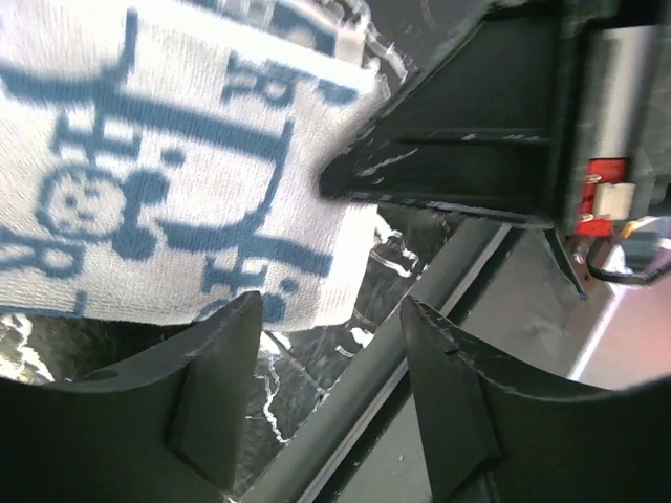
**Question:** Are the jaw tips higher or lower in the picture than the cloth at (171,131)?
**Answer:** In the picture, the jaw tips appear lower than the cloth at (171,131).

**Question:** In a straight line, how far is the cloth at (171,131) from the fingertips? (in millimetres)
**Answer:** My estimate: 86 mm.

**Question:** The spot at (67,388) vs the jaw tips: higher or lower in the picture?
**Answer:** The spot at (67,388) is lower in the picture.

